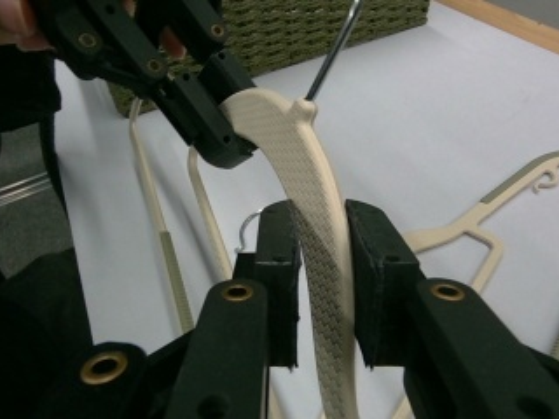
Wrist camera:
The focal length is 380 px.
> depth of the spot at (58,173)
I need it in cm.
Approx. 32.6 cm.
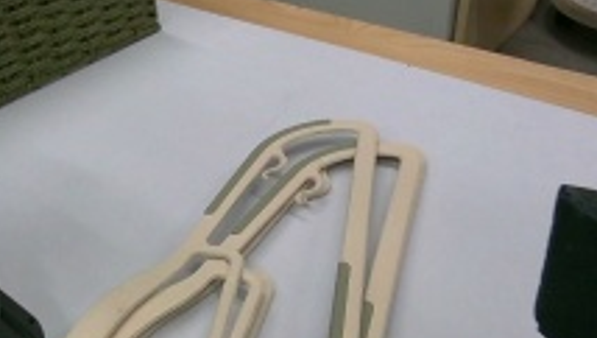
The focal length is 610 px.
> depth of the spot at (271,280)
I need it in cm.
Approx. 30.6 cm.
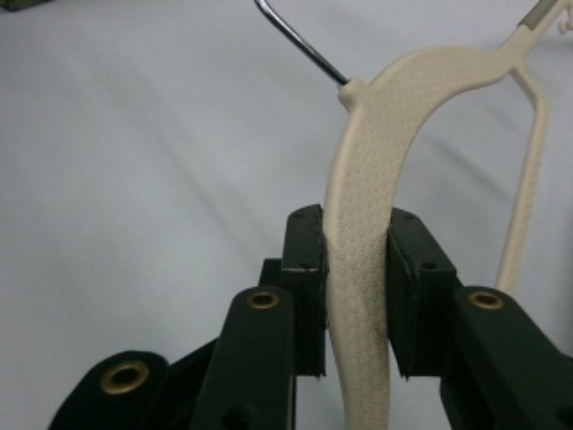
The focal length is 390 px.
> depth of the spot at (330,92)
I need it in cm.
Approx. 21.5 cm.
